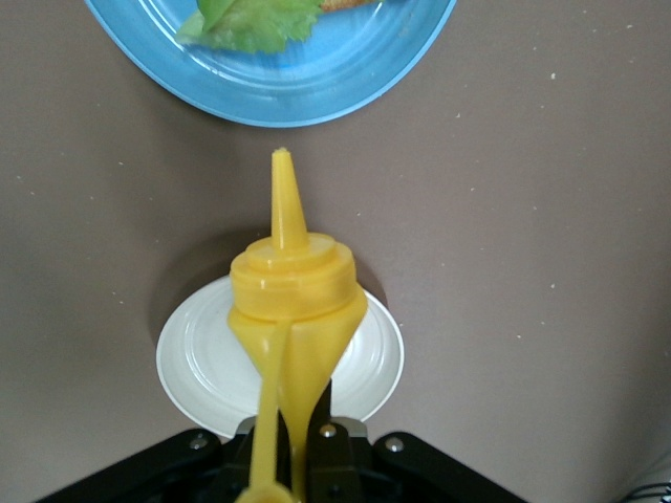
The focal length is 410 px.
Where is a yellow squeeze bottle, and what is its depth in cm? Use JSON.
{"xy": [295, 277], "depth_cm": 12.1}
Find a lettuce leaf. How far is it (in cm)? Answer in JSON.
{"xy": [236, 25], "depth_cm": 20.9}
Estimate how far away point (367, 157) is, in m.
0.278
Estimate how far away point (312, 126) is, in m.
0.264
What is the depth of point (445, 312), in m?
0.353
